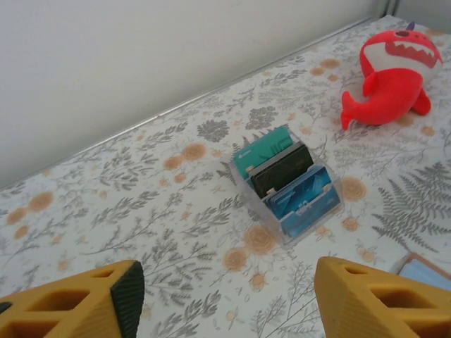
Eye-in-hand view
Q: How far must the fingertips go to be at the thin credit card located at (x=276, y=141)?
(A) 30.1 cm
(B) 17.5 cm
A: A
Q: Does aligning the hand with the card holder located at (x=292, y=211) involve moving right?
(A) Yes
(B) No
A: A
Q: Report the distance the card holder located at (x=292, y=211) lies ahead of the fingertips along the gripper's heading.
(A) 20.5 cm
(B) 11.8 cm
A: A
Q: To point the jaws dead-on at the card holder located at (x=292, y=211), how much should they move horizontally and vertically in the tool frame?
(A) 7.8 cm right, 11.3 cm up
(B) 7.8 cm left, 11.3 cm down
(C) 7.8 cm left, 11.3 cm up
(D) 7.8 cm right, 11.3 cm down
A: D
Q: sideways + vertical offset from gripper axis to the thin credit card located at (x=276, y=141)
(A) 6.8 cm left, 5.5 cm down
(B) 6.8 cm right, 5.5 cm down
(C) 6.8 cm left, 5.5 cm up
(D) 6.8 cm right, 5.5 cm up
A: B
